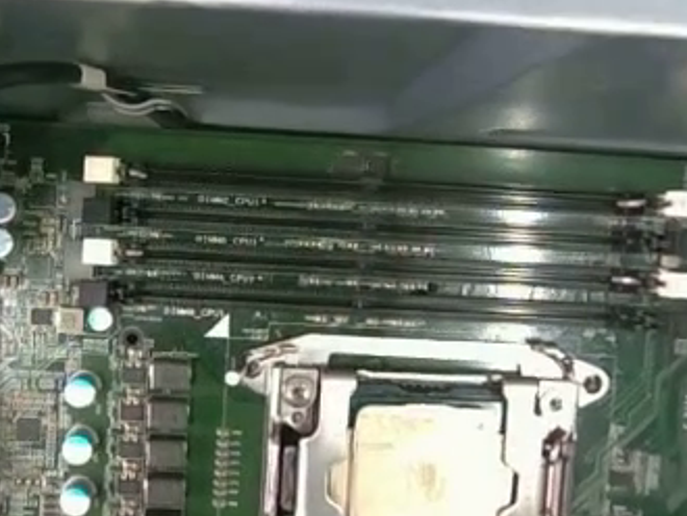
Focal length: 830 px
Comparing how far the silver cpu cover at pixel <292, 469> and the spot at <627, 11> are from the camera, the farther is the silver cpu cover at pixel <292, 469>.
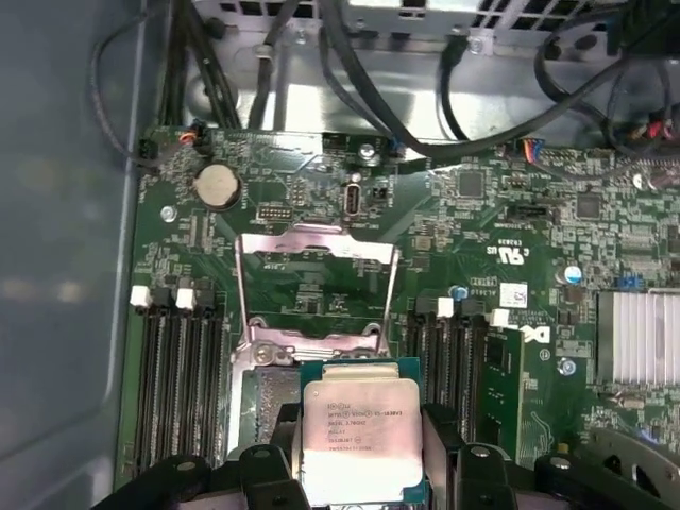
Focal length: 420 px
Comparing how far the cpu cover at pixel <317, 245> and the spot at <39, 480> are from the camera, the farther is the cpu cover at pixel <317, 245>.
